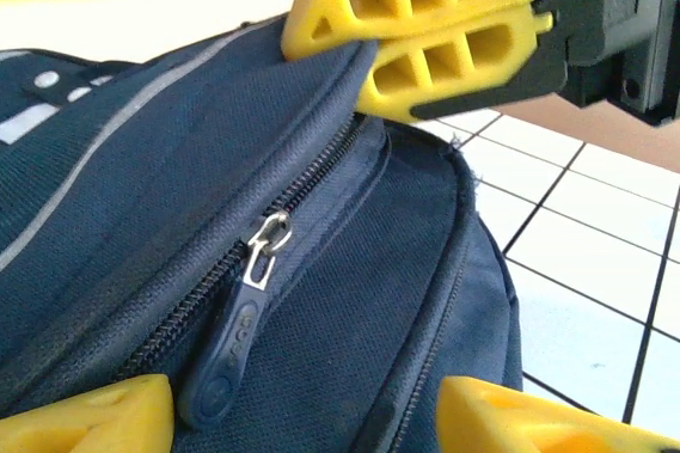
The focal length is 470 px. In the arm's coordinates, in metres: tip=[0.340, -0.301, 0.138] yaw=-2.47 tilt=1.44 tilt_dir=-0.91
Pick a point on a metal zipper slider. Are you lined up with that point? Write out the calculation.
Metal zipper slider: at (214, 381)
Spot straight below the gripper: (297, 430)
Offset right in the picture ≈ -0.018 m
Offset up in the picture ≈ 0.003 m
Picture right, in the arm's axes = (cos(yaw), sin(yaw)) = (cos(-2.47), sin(-2.47)) = (-0.783, -0.622)
Picture up, in the arm's axes = (-sin(yaw), cos(yaw)) = (0.622, -0.783)
Move = offset right × picture right + offset up × picture up = -0.018 × (-0.783, -0.622) + 0.003 × (0.622, -0.783) = (0.016, 0.009) m
Goal = tip + move = (0.340, -0.301) + (0.016, 0.009) = (0.356, -0.292) m
Distance to move = √(0.016² + 0.009²) = 0.018 m
Lined up (within 0.02 m)? 0.018 < 0.02, so yes
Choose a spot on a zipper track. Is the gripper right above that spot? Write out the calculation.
Zipper track: at (166, 334)
Spot straight below the gripper: (297, 430)
Offset right in the picture ≈ -0.029 m
Offset up in the picture ≈ 0.007 m
Picture right, in the arm's axes = (cos(yaw), sin(yaw)) = (cos(-2.47), sin(-2.47)) = (-0.783, -0.622)
Picture up, in the arm's axes = (-sin(yaw), cos(yaw)) = (0.622, -0.783)
Move = offset right × picture right + offset up × picture up = -0.029 × (-0.783, -0.622) + 0.007 × (0.622, -0.783) = (0.027, 0.013) m
Goal = tip + move = (0.340, -0.301) + (0.027, 0.013) = (0.367, -0.288) m
Distance to move = √(0.027² + 0.013²) = 0.030 m
Lined up (within 0.02 m)? 0.030 ≥ 0.02, so no
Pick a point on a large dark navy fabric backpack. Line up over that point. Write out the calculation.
Large dark navy fabric backpack: at (214, 249)
Spot straight below the gripper: (297, 430)
Offset right in the picture ≈ -0.021 m
Offset up in the picture ≈ 0.019 m
Picture right, in the arm's axes = (cos(yaw), sin(yaw)) = (cos(-2.47), sin(-2.47)) = (-0.783, -0.622)
Picture up, in the arm's axes = (-sin(yaw), cos(yaw)) = (0.622, -0.783)
Move = offset right × picture right + offset up × picture up = -0.021 × (-0.783, -0.622) + 0.019 × (0.622, -0.783) = (0.028, -0.002) m
Goal = tip + move = (0.340, -0.301) + (0.028, -0.002) = (0.368, -0.303) m
Distance to move = √(0.028² + (-0.002)²) = 0.028 m
Lined up before the move (within 0.02 m)? 0.028 ≥ 0.02, so no
